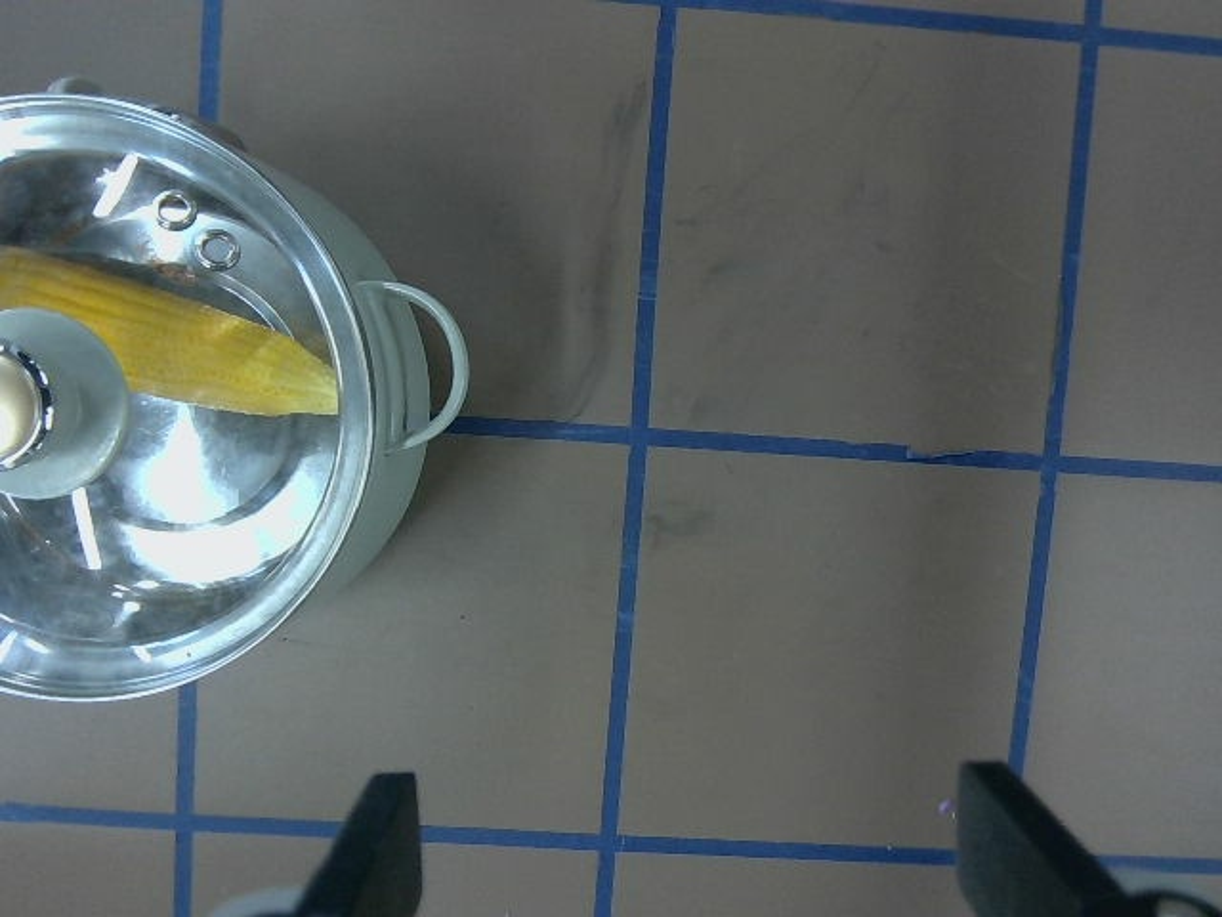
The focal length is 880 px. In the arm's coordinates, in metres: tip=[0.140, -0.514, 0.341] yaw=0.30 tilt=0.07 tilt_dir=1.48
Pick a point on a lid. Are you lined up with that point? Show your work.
Lid: at (184, 459)
Going straight down, the gripper lands at: (624, 541)
Error right in the image ≈ -0.213 m
Error up in the image ≈ 0.052 m
Image right, in the arm's axes = (cos(yaw), sin(yaw)) = (cos(0.30), sin(0.30)) = (0.955, 0.296)
Image up, in the arm's axes = (-sin(yaw), cos(yaw)) = (-0.296, 0.955)
Move = error right * image right + error up * image up = -0.213 * (0.955, 0.296) + 0.052 * (-0.296, 0.955) = (-0.219, -0.013) m
Target = tip + move = (0.140, -0.514) + (-0.219, -0.013) = (-0.079, -0.527) m
Distance to move = sqrt((-0.219)^2 + (-0.013)^2) = 0.219 m
Lined up (within 0.02 m)? 0.219 >= 0.02, so no
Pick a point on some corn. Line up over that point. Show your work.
Corn: at (180, 348)
Going straight down, the gripper lands at: (624, 541)
Error right in the image ≈ -0.200 m
Error up in the image ≈ 0.103 m
Image right, in the arm's axes = (cos(yaw), sin(yaw)) = (cos(0.30), sin(0.30)) = (0.955, 0.296)
Image up, in the arm's axes = (-sin(yaw), cos(yaw)) = (-0.296, 0.955)
Move = error right * image right + error up * image up = -0.200 * (0.955, 0.296) + 0.103 * (-0.296, 0.955) = (-0.221, 0.039) m
Target = tip + move = (0.140, -0.514) + (-0.221, 0.039) = (-0.081, -0.475) m
Distance to move = sqrt((-0.221)^2 + 0.039^2) = 0.224 m
Lined up before the move (within 0.02 m)? 0.224 >= 0.02, so no
